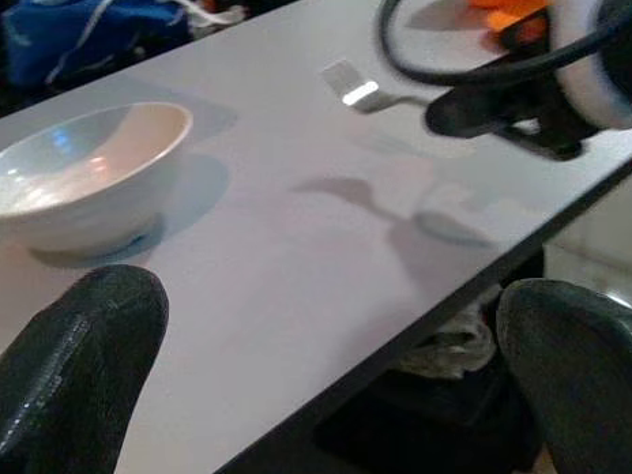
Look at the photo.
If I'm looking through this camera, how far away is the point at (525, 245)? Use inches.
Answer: The depth is 11.6 in.
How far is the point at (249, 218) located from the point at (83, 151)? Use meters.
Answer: About 0.142 m, straight-line.
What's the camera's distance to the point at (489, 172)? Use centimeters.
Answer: Approximately 35.0 cm.
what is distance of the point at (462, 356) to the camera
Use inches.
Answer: Maybe 32.3 in.
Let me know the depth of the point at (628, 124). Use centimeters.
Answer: The point at (628, 124) sits about 22.3 cm away.
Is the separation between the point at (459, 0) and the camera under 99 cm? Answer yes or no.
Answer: yes
